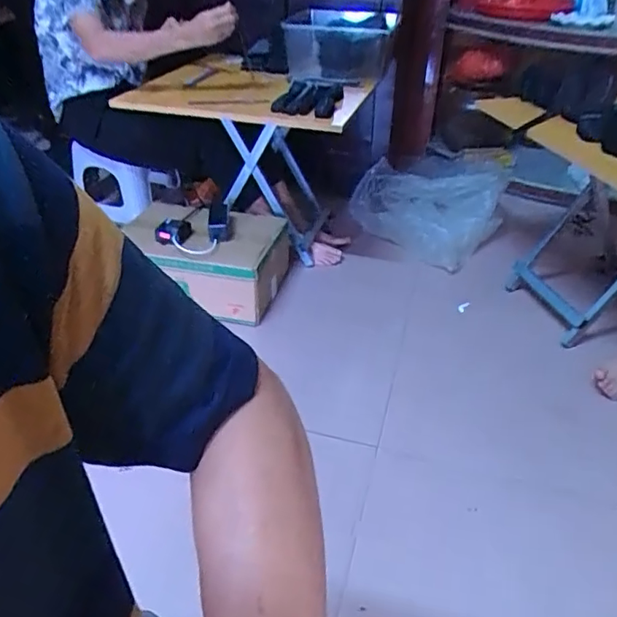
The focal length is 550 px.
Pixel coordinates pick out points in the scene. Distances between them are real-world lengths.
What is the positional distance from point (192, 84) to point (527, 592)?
1.440m

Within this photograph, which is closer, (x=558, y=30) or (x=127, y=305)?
(x=127, y=305)

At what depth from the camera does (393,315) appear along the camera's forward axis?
168.5cm

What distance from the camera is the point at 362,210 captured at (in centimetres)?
171.4

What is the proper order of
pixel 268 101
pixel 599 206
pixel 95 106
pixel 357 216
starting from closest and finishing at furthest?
pixel 268 101, pixel 95 106, pixel 357 216, pixel 599 206

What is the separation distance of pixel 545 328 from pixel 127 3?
1.393m

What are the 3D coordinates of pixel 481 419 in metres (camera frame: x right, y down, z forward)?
(0.482, 0.309, 1.529)

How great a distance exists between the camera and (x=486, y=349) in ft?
4.910

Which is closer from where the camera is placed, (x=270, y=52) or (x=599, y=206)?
(x=270, y=52)

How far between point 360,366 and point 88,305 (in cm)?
154.8

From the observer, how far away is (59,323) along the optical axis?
25.3cm

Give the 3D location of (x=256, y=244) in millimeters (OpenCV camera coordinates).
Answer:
(-145, -177, 1525)

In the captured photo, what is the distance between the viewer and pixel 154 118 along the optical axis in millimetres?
1460

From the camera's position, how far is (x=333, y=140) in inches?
76.79

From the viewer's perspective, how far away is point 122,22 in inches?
57.57

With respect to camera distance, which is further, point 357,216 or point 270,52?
point 357,216

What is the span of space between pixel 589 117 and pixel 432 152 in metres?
0.883

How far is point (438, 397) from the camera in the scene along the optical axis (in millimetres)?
1615

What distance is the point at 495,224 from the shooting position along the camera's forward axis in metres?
2.048

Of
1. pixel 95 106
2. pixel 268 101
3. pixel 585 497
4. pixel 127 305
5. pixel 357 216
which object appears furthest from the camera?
pixel 357 216

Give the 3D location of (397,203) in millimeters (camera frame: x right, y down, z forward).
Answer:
(328, -384, 2020)

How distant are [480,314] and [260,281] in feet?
2.016

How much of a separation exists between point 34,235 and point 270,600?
20.2cm
